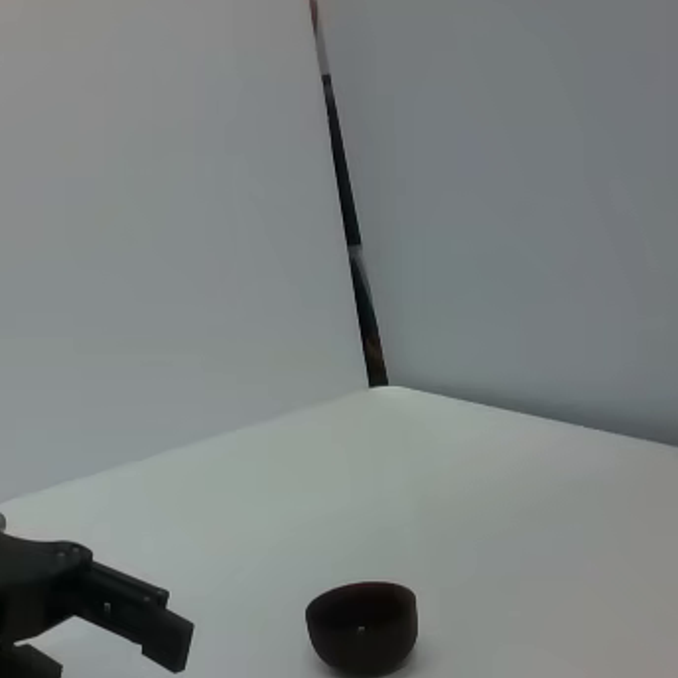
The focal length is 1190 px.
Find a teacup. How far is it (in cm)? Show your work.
Pixel: (363, 625)
Edges: (308, 630), (416, 630)
Size in pixels = 416 − 308 = 108 px
Real size ≈ 4.8 cm
Distance from the camera = focal length × real size ÷ size in pixels = 1190 × 4.8 ÷ 108 = 52.9 cm
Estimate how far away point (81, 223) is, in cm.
91.0
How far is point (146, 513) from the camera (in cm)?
82.8
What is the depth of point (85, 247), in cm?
91.5
